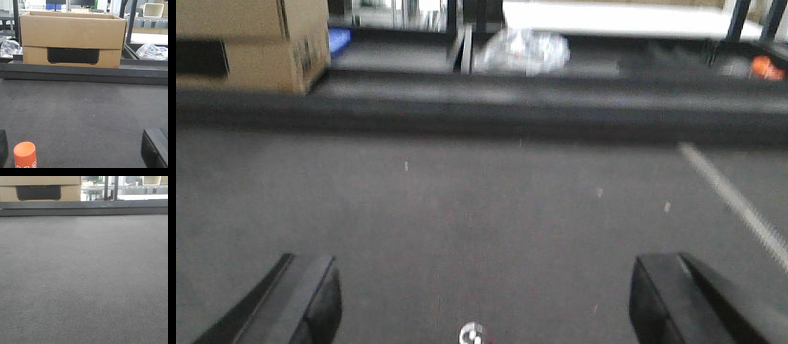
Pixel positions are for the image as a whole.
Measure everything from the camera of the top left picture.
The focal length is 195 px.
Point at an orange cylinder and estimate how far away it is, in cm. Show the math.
Pixel: (25, 161)
Endpoints: (14, 163), (36, 161)
Span in the image = √((36 - 14)² + (163 - 161)²) = 22 px
Physical span ≈ 4.5 cm
Distance = focal length · physical span / span in the image = 195 · 4.5 / 22 = 39.9 cm
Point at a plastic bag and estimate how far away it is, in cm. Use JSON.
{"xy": [153, 51], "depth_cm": 163.1}
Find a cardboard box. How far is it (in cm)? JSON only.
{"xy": [72, 39], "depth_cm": 86.5}
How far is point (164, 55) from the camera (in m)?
1.612
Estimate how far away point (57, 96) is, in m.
0.791
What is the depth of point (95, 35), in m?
0.864
